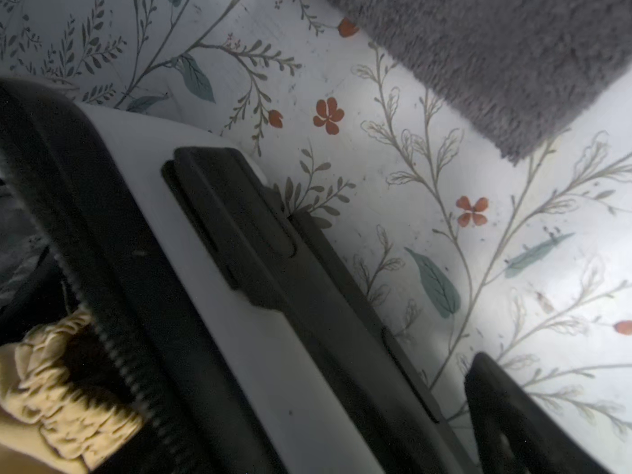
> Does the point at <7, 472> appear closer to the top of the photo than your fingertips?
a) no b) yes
a
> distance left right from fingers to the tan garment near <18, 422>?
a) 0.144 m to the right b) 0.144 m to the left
b
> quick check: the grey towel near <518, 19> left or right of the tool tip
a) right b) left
a
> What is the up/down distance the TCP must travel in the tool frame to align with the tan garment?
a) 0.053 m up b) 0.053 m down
b
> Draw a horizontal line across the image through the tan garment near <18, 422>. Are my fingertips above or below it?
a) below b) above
b
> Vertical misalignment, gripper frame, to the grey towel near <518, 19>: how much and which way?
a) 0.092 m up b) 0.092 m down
a
